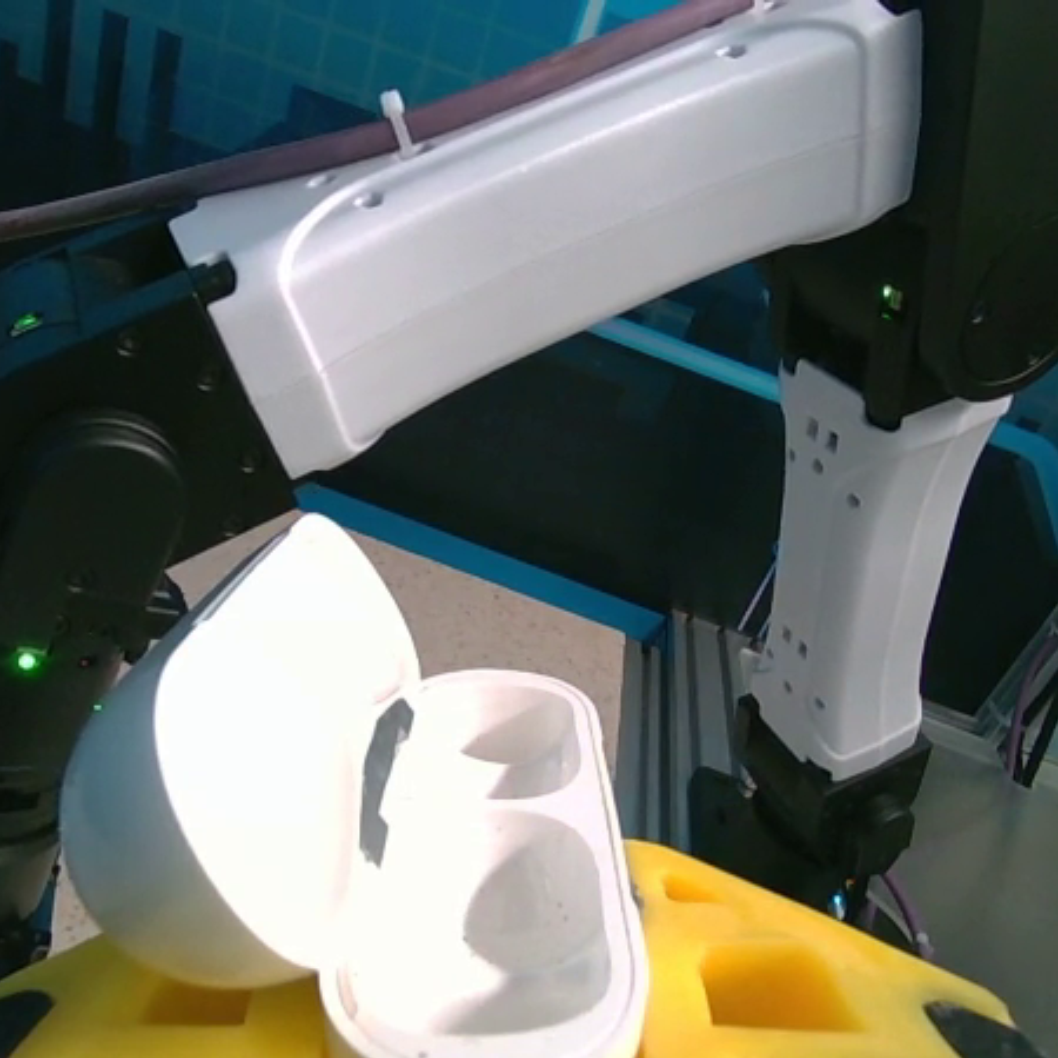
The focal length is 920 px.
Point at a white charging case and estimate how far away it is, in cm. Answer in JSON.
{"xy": [290, 809], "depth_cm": 6.4}
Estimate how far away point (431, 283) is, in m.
0.207
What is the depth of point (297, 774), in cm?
6.8
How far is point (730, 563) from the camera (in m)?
0.768
